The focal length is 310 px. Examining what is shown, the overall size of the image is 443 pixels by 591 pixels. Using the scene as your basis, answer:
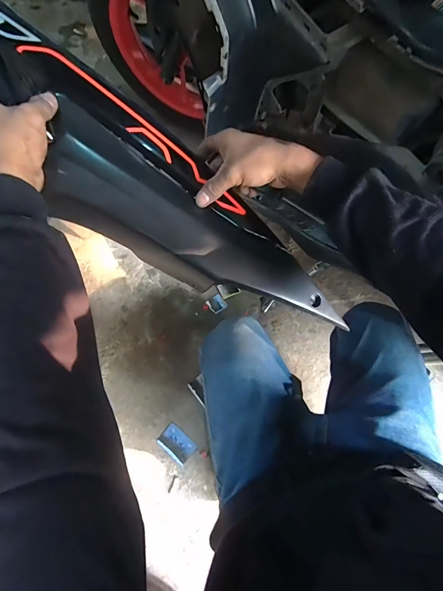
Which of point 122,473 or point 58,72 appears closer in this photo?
point 122,473

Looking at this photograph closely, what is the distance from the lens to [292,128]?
639 mm

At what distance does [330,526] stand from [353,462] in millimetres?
135

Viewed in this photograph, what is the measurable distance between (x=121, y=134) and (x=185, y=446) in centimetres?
68.2

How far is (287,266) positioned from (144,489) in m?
0.629

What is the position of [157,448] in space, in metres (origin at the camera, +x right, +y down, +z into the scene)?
(-0.160, 0.379, 0.753)

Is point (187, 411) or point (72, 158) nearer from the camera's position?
point (72, 158)

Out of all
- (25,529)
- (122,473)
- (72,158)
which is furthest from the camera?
(72,158)

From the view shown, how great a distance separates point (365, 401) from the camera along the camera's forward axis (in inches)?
21.63

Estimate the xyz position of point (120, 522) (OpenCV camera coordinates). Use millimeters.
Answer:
(-71, 160, 213)

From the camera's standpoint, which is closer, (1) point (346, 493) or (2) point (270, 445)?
(1) point (346, 493)

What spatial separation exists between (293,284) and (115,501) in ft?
1.124

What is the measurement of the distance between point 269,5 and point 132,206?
365mm

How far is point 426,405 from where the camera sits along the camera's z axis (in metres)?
0.523

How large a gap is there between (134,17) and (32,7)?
78.4cm

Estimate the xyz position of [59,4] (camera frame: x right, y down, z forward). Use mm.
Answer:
(-641, -1147, 1244)

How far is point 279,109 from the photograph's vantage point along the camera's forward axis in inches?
24.14

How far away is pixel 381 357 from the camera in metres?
0.576

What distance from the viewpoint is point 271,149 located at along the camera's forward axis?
340 mm

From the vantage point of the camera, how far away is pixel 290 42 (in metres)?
0.482

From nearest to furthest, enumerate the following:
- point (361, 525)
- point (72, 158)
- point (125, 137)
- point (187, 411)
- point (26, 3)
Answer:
point (361, 525) < point (72, 158) < point (125, 137) < point (187, 411) < point (26, 3)

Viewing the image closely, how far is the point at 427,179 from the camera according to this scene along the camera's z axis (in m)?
0.464

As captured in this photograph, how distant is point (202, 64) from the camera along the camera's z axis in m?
0.589
